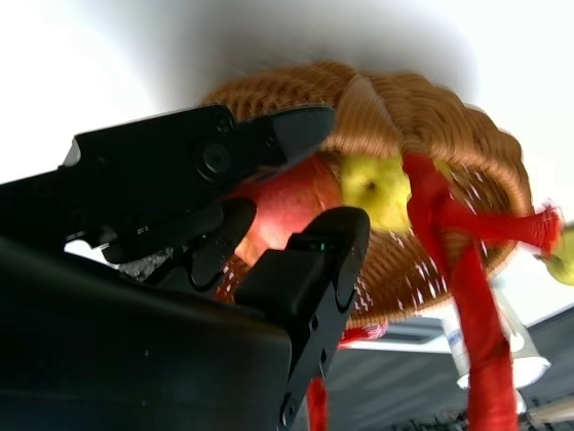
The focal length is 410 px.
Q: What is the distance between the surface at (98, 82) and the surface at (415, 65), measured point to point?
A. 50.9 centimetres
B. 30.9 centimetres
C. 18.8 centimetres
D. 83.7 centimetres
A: C
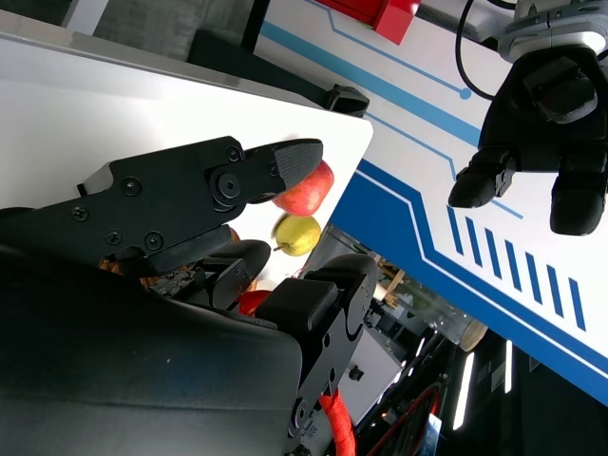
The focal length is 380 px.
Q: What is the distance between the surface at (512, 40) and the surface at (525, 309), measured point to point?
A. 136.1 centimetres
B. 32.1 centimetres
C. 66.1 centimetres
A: C
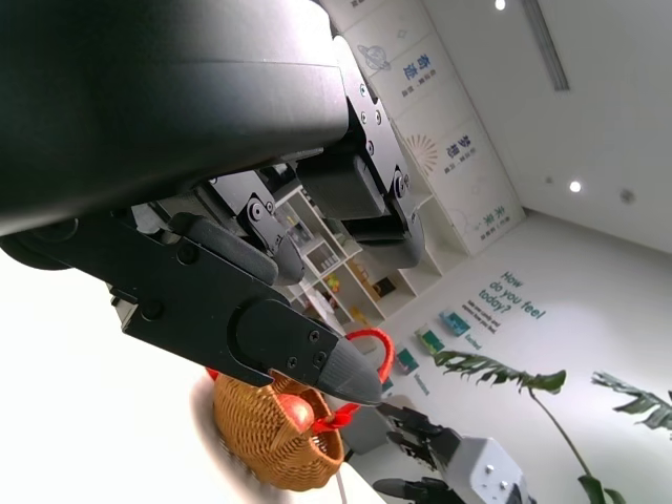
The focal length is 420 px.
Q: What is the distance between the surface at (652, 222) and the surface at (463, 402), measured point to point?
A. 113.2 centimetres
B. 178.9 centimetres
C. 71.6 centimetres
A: B
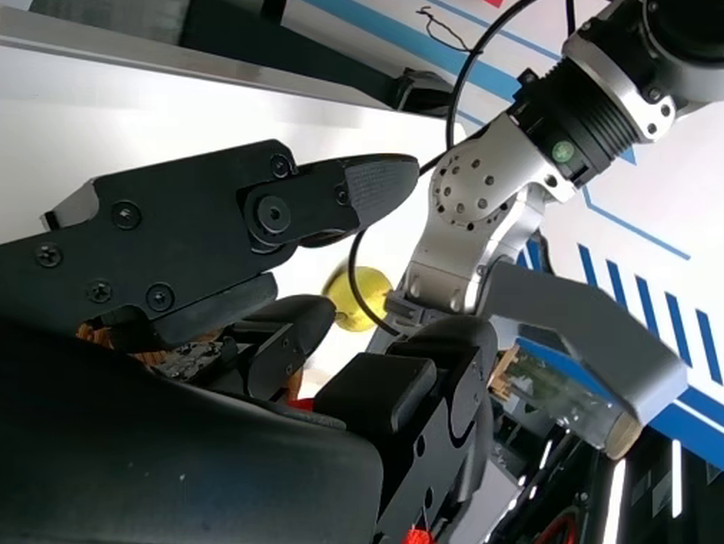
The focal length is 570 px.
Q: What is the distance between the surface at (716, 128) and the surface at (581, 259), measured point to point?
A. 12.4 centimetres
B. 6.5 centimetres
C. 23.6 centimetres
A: C
